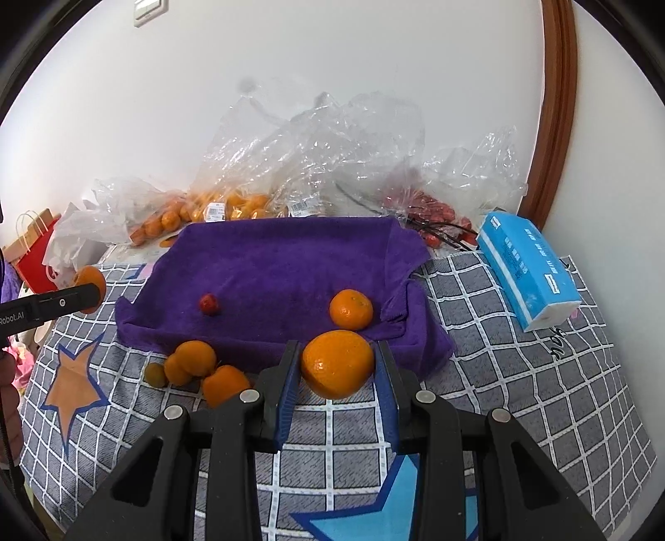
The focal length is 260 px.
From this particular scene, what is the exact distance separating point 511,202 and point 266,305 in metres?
0.549

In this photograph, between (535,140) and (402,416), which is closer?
(402,416)

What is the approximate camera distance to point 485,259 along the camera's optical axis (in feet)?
1.010

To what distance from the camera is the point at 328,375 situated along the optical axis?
3.99 inches

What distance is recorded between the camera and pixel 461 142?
15.47 inches

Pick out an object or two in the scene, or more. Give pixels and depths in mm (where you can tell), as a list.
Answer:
- blue tissue pack [527, 271]: 229 mm
- small red fruit [210, 304]: 264 mm
- checked cloth [520, 375]: 194 mm
- red paper bag [35, 259]

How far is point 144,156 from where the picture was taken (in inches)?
15.53

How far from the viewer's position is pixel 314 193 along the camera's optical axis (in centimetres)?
35.1

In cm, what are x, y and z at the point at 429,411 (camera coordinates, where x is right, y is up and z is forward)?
(2.9, -4.0, 7.0)

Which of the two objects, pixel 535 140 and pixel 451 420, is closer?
pixel 451 420

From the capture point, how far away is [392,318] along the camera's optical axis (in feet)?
0.802

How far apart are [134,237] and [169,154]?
190 millimetres

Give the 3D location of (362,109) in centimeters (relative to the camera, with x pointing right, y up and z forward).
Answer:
(2.6, 18.5, 22.8)

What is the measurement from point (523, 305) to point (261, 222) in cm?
36.0

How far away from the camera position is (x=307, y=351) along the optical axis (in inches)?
4.35

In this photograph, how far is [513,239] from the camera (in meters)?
0.257

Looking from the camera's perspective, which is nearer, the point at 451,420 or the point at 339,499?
the point at 451,420

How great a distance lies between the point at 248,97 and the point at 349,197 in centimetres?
21.4
